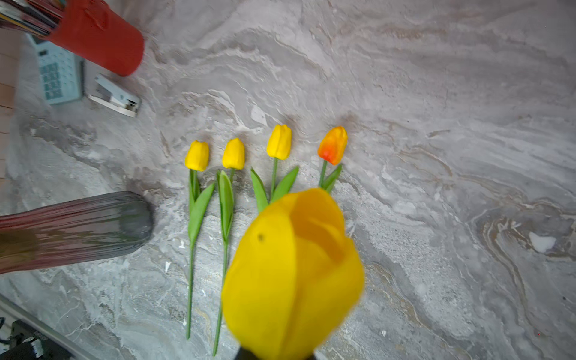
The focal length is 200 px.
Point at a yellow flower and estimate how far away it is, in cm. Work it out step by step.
Pixel: (280, 138)
Endpoints: (276, 157), (284, 124)
Apparent span = sqrt((284 - 276)^2 + (157 - 124)^2) = 34 px
Actual span: about 4.4 cm
Distance = focal length * actual span / apparent span = 200 * 4.4 / 34 = 25.9 cm
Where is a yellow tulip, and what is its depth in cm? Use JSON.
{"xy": [232, 159], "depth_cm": 29.4}
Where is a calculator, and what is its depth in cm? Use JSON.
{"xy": [61, 65], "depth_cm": 43.5}
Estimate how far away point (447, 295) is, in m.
0.236
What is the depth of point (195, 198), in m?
0.332
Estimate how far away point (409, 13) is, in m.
0.256
